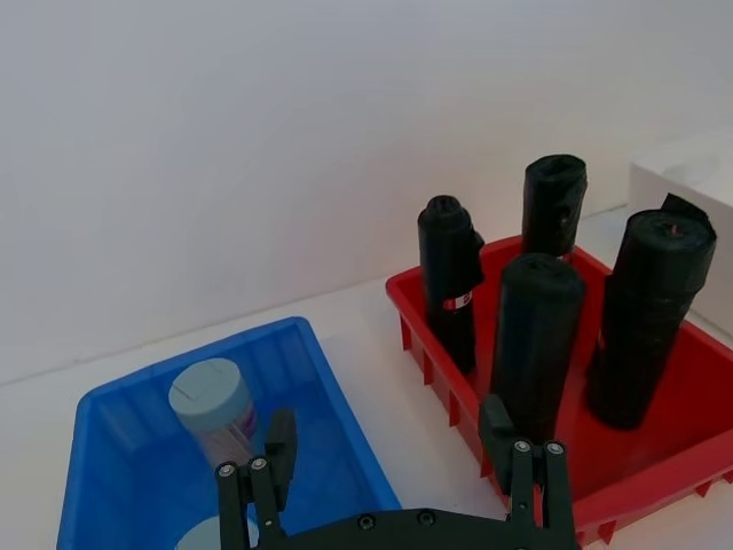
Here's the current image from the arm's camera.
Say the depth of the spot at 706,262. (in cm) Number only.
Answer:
24.5
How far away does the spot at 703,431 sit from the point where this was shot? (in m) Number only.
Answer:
0.313
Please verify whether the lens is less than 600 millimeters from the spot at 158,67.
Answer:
Yes
